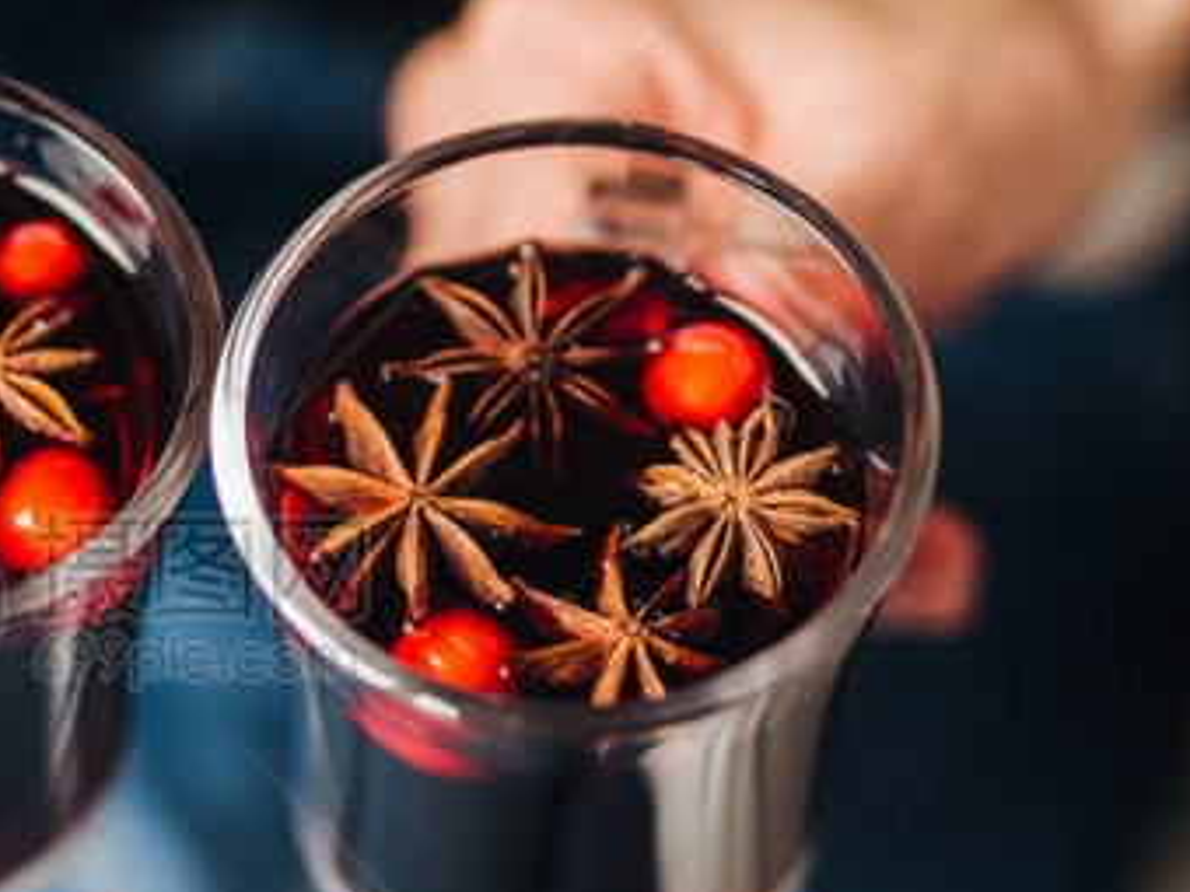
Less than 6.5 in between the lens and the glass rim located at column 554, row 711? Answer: no
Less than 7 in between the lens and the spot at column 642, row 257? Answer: no
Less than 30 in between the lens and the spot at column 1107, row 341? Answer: yes
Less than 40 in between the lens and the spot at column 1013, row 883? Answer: yes
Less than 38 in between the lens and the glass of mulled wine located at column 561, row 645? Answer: yes
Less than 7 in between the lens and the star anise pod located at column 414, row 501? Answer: no
